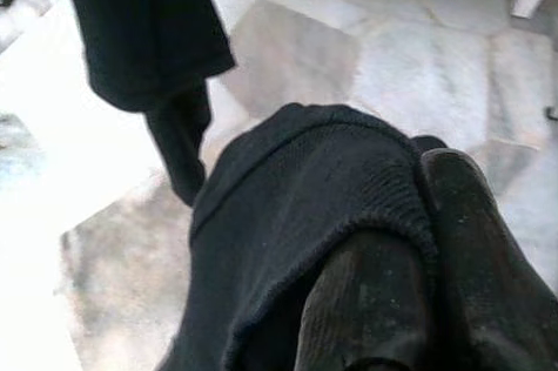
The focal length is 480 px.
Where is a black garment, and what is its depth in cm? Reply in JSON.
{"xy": [153, 35], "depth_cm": 32.6}
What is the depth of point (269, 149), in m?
0.132
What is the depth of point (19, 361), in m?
0.666
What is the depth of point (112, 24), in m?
0.304
